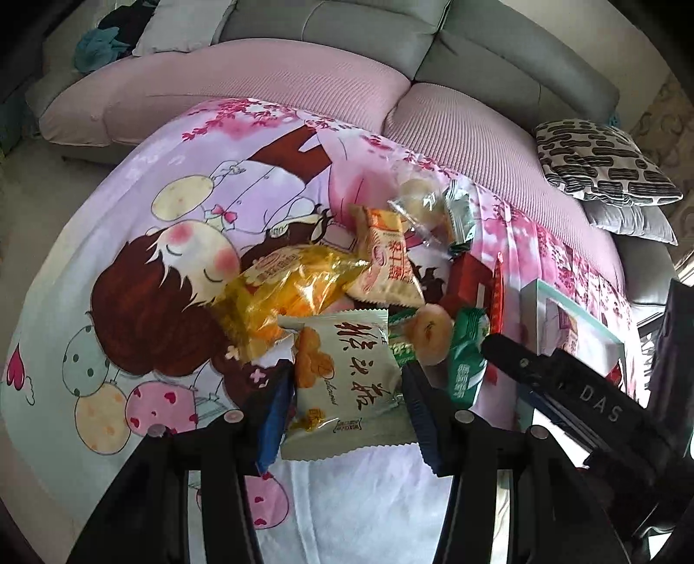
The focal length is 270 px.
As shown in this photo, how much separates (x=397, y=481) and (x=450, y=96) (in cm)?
84.5

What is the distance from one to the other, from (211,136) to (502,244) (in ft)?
1.298

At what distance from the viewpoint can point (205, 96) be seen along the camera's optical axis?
35.0 cm

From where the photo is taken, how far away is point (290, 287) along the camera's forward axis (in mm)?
160

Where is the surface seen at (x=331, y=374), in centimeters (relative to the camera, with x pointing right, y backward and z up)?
(-0.6, -11.3, -3.3)

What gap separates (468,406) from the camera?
0.611 feet

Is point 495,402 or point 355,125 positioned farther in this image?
point 355,125

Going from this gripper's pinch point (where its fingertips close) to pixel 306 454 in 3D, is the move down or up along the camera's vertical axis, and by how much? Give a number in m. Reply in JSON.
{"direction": "down", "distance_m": 0.031}

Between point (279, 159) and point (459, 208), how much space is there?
0.640ft

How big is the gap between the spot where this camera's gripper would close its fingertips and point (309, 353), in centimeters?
2.4

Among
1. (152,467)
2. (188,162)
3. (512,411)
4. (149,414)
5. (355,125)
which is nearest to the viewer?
(152,467)

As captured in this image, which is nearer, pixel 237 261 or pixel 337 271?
pixel 337 271

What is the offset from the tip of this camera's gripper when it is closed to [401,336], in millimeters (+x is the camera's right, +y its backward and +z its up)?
(42, -64, 7)

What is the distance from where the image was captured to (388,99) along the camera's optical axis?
0.477 meters

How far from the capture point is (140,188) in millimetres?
205

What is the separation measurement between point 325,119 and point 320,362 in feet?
1.200

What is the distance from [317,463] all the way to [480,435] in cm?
13.6

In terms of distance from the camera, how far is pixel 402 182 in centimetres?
25.2

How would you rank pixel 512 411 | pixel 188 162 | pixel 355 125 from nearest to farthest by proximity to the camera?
pixel 512 411 → pixel 188 162 → pixel 355 125

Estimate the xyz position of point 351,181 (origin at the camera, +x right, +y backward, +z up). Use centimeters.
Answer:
(0.6, -26.8, 12.6)

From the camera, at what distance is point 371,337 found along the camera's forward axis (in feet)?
0.416

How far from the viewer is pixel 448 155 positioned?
384 millimetres

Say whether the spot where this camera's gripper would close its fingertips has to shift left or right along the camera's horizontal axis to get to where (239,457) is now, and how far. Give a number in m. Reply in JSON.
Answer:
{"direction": "left", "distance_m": 0.030}

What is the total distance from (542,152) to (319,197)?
0.602 meters

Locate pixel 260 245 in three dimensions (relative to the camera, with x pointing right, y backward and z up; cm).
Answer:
(-7.4, -21.8, 4.5)

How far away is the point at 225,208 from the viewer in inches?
8.48

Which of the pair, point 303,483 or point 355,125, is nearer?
point 303,483
